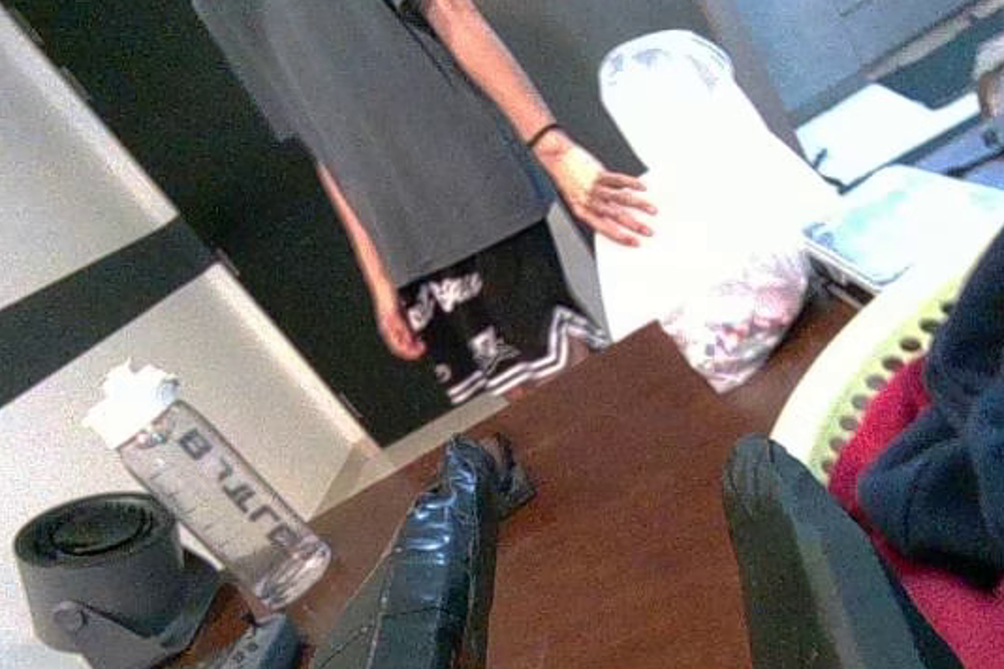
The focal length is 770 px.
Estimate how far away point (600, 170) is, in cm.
96.1
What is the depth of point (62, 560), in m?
0.66
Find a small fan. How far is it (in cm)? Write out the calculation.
Pixel: (106, 572)
Endpoints: (51, 508), (168, 657)
Apparent span = sqrt((168 - 51)^2 + (657 - 508)^2) = 189 px
Real span: about 17.9 cm
Depth = focal length * real span / apparent span = 770 * 17.9 / 189 = 72.9 cm
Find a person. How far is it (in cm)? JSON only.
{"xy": [393, 121], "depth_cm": 108.6}
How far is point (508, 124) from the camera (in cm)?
105.8
